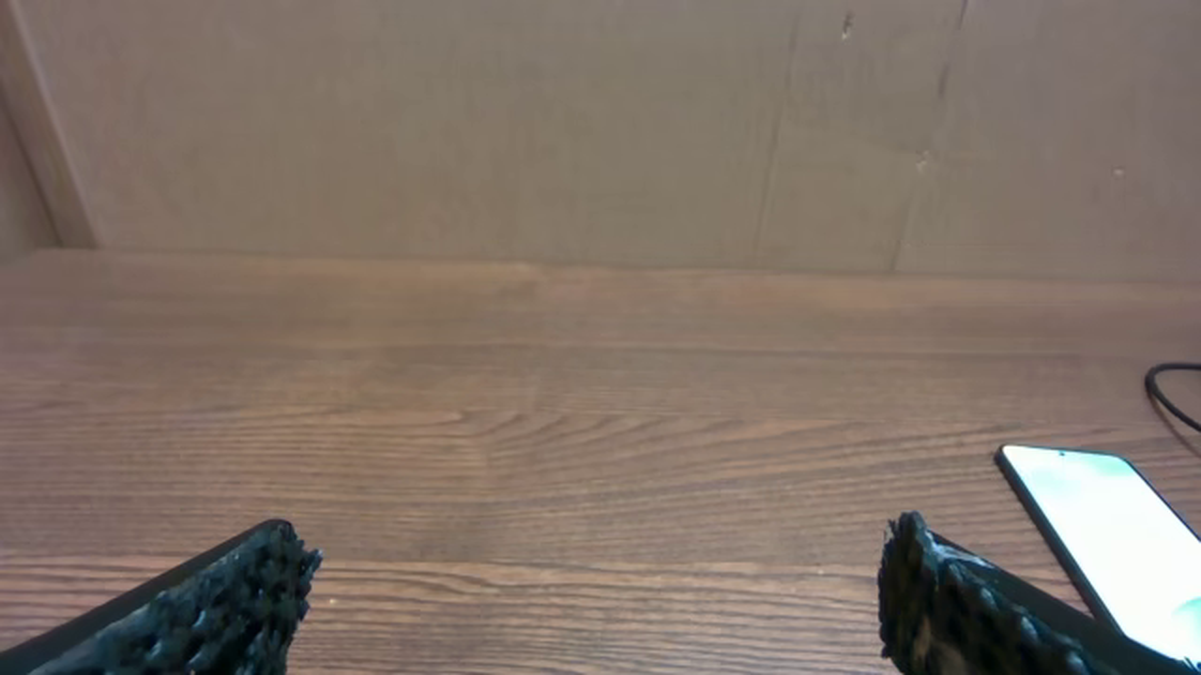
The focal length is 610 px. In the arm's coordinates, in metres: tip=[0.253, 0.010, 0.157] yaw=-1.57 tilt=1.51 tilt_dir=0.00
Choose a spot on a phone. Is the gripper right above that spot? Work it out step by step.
Phone: pixel (1123, 542)
Where the gripper would land: below the image
Offset right in the image ≈ 0.280 m
Offset up in the image ≈ 0.156 m
Image right, in the arm's axes = (cos(yaw), sin(yaw)) = (cos(-1.57), sin(-1.57)) = (0.001, -1.000)
Image up, in the arm's axes = (-sin(yaw), cos(yaw)) = (1.000, 0.001)
Move = offset right × image right + offset up × image up = 0.280 × (0.001, -1.000) + 0.156 × (1.000, 0.001) = (0.156, -0.280) m
Goal = tip + move = (0.253, 0.010) + (0.156, -0.280) = (0.409, -0.270) m
Distance to move = √(0.156² + (-0.280)²) = 0.321 m
Lined up (within 0.02 m)? 0.321 ≥ 0.02, so no
